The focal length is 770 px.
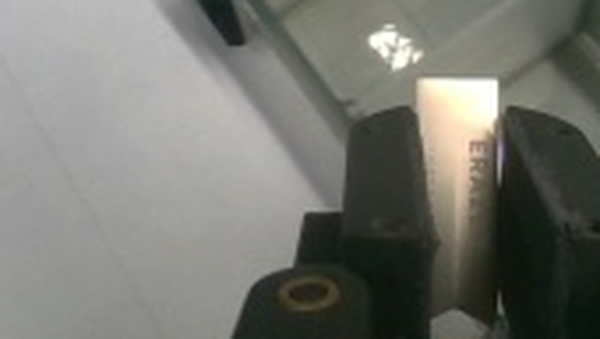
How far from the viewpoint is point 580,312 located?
6.9 centimetres

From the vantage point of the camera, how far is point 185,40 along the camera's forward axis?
20.0 centimetres

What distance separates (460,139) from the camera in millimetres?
94

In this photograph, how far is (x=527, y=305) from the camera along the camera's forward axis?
0.08 m

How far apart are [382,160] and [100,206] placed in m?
0.12

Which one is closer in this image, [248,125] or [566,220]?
[566,220]

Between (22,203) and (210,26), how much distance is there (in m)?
0.06

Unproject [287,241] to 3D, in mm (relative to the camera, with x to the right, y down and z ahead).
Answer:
(-2, 17, 180)

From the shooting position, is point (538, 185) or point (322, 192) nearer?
point (538, 185)

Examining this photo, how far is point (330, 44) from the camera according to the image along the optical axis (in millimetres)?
191

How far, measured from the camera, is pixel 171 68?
199mm

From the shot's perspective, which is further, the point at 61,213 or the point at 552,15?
the point at 61,213

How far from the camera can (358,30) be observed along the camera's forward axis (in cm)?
19.1

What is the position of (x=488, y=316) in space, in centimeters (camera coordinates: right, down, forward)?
(2.3, 1.8, 9.1)

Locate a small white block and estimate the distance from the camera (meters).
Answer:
(457, 178), 0.094 meters

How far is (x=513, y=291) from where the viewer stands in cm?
8.5

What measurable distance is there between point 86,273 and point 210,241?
0.03 m

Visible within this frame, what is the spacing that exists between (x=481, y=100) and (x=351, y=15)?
0.10m
